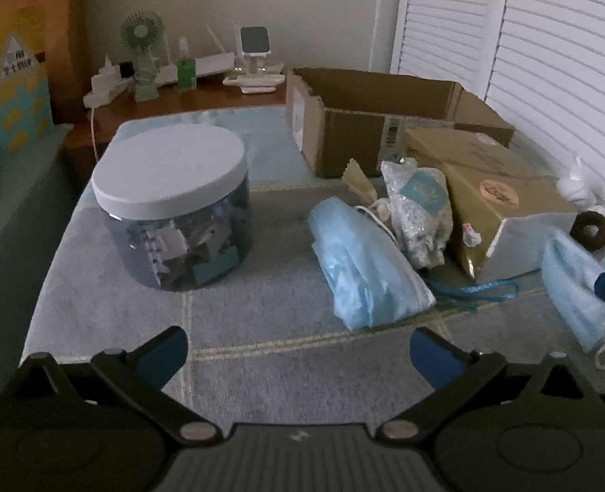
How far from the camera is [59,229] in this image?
54.0cm

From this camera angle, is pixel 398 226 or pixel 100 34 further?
pixel 100 34

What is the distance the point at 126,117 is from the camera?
582mm

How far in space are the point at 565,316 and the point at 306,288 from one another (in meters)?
0.18

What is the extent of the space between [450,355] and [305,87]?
0.896 feet

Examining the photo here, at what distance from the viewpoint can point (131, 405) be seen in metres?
0.07

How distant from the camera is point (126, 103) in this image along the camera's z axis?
643mm

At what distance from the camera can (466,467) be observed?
0.04 meters

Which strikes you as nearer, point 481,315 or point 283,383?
point 283,383

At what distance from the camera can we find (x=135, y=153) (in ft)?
0.64

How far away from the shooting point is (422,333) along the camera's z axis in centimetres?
12.4

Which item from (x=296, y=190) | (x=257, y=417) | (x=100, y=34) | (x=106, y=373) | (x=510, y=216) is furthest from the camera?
(x=100, y=34)

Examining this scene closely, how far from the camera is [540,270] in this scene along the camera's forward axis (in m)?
0.23

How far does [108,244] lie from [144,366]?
0.561ft

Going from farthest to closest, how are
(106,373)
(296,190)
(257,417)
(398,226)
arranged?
(296,190) > (398,226) > (257,417) > (106,373)

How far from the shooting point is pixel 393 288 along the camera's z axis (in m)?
0.18

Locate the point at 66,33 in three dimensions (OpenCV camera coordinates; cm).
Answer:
(-52.8, -47.9, 51.9)

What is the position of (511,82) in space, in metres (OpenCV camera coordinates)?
(0.346, -0.271, 0.442)

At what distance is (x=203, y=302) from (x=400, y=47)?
95.2 cm

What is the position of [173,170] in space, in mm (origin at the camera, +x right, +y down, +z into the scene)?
(-71, -42, 179)

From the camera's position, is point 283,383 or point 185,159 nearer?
point 283,383

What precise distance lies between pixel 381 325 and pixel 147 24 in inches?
29.37

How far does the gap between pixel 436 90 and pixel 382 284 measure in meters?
0.34
